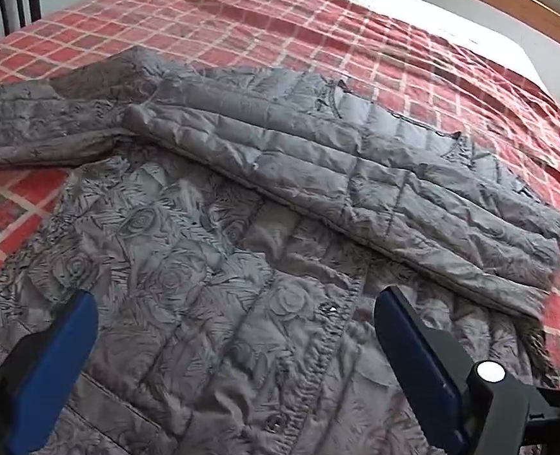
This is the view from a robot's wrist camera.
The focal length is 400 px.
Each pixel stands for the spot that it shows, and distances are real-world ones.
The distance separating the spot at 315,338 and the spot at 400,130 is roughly 31 cm.
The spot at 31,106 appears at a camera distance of 34 cm.
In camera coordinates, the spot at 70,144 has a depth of 31 cm.
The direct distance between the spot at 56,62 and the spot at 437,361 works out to 55 cm.
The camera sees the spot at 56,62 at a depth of 44 cm.
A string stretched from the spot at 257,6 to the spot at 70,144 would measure 52 cm.
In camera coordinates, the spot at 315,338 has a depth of 25 cm.
